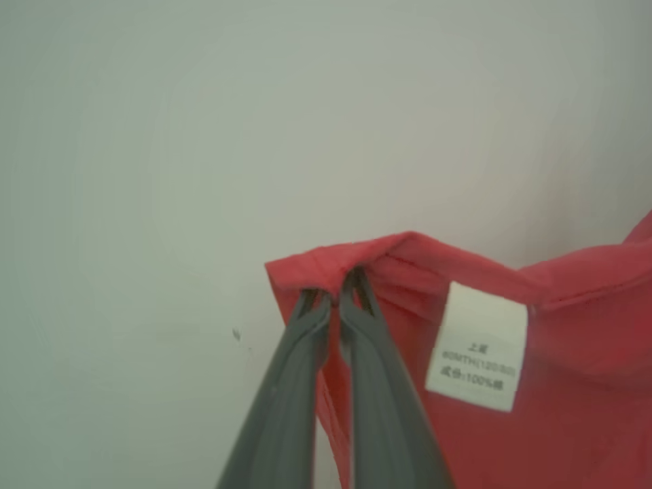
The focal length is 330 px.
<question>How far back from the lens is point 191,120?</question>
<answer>22.5 centimeters</answer>
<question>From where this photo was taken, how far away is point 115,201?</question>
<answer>19.6 centimeters</answer>
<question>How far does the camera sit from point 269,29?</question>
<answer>28.4 centimeters</answer>
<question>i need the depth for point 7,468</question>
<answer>18.5 centimeters</answer>
